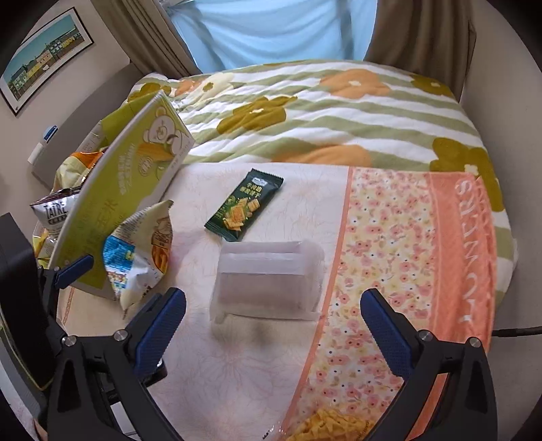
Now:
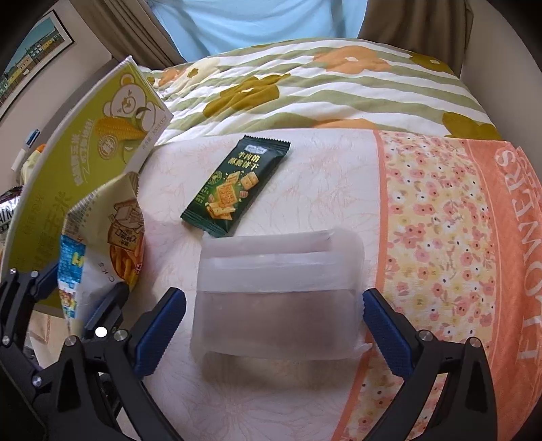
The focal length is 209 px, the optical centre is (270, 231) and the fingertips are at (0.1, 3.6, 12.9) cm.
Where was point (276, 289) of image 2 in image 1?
[264, 272]
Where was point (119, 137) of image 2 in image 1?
[154, 158]
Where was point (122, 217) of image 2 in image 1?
[161, 227]
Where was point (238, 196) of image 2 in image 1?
[245, 215]
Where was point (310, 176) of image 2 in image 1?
[295, 204]
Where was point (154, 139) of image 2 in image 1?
[180, 160]
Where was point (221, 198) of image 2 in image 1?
[234, 215]
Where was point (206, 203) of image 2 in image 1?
[223, 218]
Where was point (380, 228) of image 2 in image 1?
[338, 241]
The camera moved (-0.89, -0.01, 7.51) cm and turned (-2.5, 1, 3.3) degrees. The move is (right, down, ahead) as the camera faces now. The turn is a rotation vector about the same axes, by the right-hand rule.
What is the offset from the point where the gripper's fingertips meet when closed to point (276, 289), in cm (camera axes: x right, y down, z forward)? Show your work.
In image 1: (264, 272)
Lens distortion: small
Corrected for the turn = (264, 272) rotated by (2.5, -1, -3.3) degrees = (263, 263)
Disparity in y = 263 - 289 = -26 px
Pixels from centre = 263 - 231 = 32 px
Depth = (focal length * move down - pixels from centre * move ahead) / disparity = (209 * (-0.01) - 32 * 7.51) / (-26) = (-2.09 - 240.32) / (-26) = -242.41 / (-26) = 9.3 cm
Right of the camera = (x - centre x) * depth / focal length = (276 - 270) * 9.3 / 209 = 0.3 cm
Down from the camera = (y - centre y) * depth / focal length = (289 - 231) * 9.3 / 209 = 2.6 cm
From the fingertips = (right, down, depth) - fingertips = (0.3, 2.6, 9.3) - (0.1, 3.6, 12.9) = (0.2, -1.0, -3.6) cm
Between the fingers? no
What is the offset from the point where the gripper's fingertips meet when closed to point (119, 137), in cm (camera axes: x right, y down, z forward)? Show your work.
In image 1: (154, 158)
Lens distortion: too large to triangulate
Depth: about 16.5 cm
Right of the camera: about -16.5 cm
Down from the camera: about -10.2 cm
From the fingertips = (right, down, depth) - fingertips = (-16.5, -10.2, 16.5) - (0.1, 3.6, 12.9) = (-16.6, -13.8, 3.6) cm
Between the fingers? no
